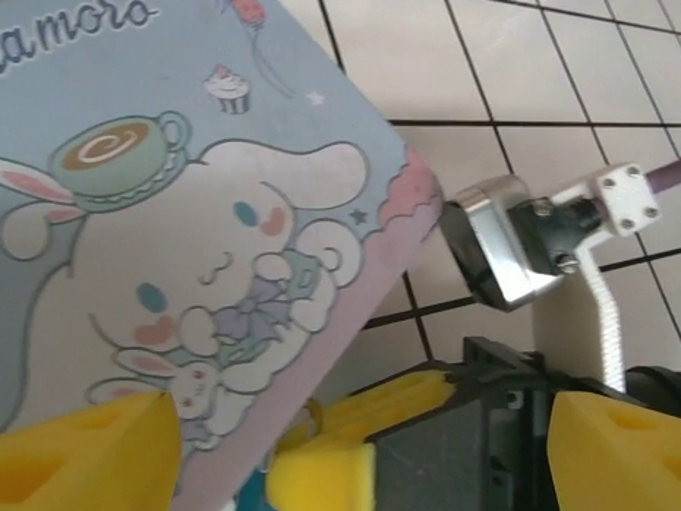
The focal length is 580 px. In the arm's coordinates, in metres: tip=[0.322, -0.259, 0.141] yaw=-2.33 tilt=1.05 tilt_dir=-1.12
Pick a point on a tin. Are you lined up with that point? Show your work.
Tin: pixel (507, 243)
Where the gripper would land if lowered vertically: (241, 448)
Error right in the picture ≈ 0.074 m
Error up in the picture ≈ 0.062 m
Picture right, in the arm's axes = (cos(yaw), sin(yaw)) = (cos(-2.33), sin(-2.33)) = (-0.688, -0.725)
Picture up, in the arm's axes = (-sin(yaw), cos(yaw)) = (0.725, -0.688)
Move = error right * picture right + error up * picture up = 0.074 * (-0.688, -0.725) + 0.062 * (0.725, -0.688) = (-0.006, -0.096) m
New position = tip + move = (0.322, -0.259) + (-0.006, -0.096) = (0.316, -0.355) m
Length of the move = sqrt((-0.006)^2 + (-0.096)^2) = 0.096 m
Lined up (within 0.02 m)? 0.096 >= 0.02, so no
